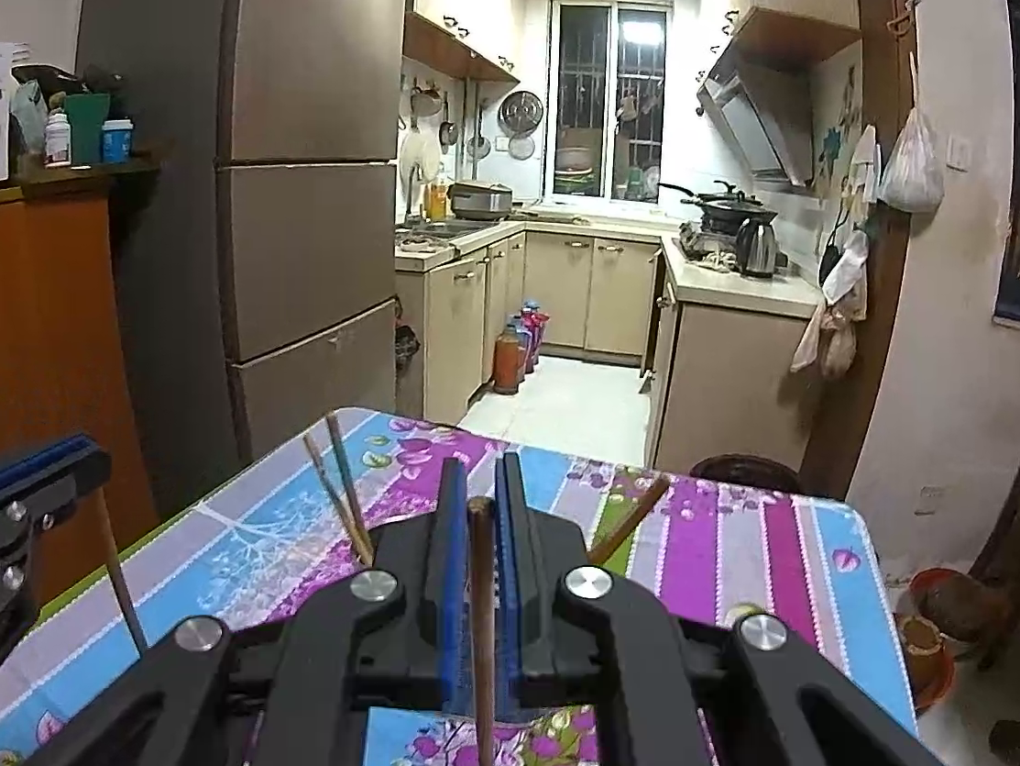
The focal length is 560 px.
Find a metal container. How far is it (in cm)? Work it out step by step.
Pixel: (470, 199)
Edges: (448, 198), (511, 203)
Span in pixels = √((511 - 448)² + (203 - 198)²) = 63 px
Actual span ≈ 35.8 cm
Depth = focal length × actual span / span in pixels = 560 × 35.8 / 63 = 318.2 cm
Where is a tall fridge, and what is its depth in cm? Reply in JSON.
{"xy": [246, 13], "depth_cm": 78.1}
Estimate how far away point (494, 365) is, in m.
2.87
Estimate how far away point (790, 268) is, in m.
2.15
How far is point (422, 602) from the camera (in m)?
0.08
